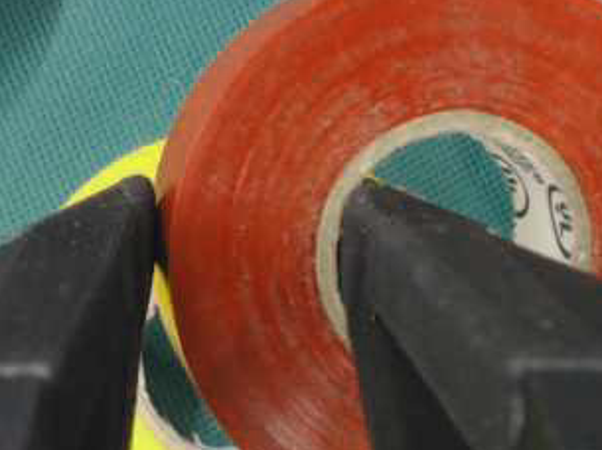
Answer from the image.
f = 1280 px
Prompt: How far does the camera sit from the red tape roll at column 443, row 186? Report lengths in cm. Digits only.
Response: 23.5

Prompt: Which is further off, the point at column 573, row 164 or the point at column 425, row 143?
Response: point at column 425, row 143

Prompt: The point at column 194, row 72 and the point at column 91, row 342: which one is nearer to the camera?
Response: point at column 91, row 342

Prompt: The red tape roll at column 443, row 186 is how far from the point at column 91, row 342? Report lengths in cm. Digits only.
Response: 13.3

Prompt: Verify: the point at column 85, row 125 has smaller depth from the camera than the point at column 243, row 125.
Response: no

Prompt: Give me the range from the camera to the point at column 336, row 141. Report lengths in cm. Digits only.
Response: 14.9

Prompt: How long would a straight line from the point at column 336, row 141 to the point at column 194, row 72 be? Report lengths in cm. Digits only.
Response: 8.4

Prompt: Measure the straight-line distance from the point at column 243, row 125 to the point at column 85, row 125. Report lengths in cm. Digits only.
Response: 8.4

